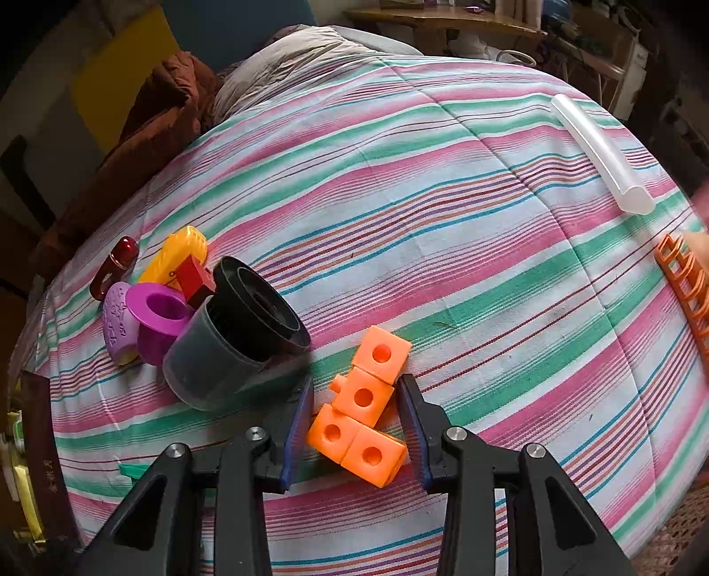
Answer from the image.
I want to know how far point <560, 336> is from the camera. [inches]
4.6 in.
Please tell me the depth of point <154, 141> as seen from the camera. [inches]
8.1 in.
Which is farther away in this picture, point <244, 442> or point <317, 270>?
Point <317, 270>.
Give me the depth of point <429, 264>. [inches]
5.7 in.
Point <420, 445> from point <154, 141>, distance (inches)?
14.5 in.
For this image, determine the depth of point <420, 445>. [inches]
2.9 in.
